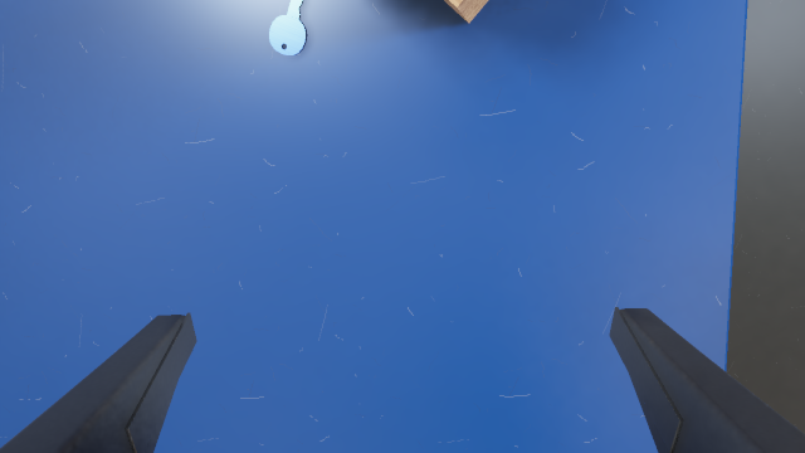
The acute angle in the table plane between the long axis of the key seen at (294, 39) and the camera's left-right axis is 78 deg.
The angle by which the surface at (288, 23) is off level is 1 deg.
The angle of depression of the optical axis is 71 deg.
